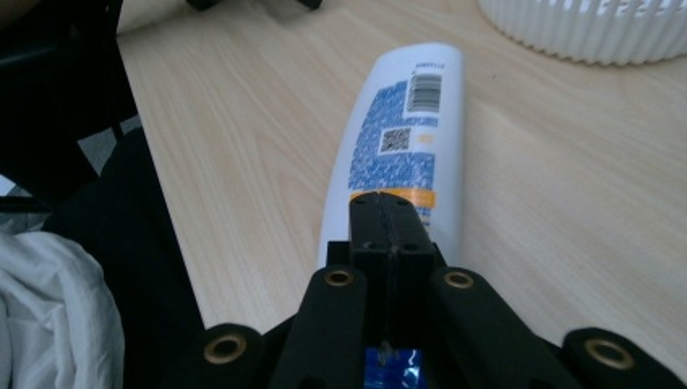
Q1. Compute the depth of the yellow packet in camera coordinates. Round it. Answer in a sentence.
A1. I can't tell, because I don't see any yellow packet.

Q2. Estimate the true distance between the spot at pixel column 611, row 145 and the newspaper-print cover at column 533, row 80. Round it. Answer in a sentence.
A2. This image doesn't seem to have a newspaper-print cover in it.

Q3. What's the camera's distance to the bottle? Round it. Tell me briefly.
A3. Roughly 6 in from the viewpoint.

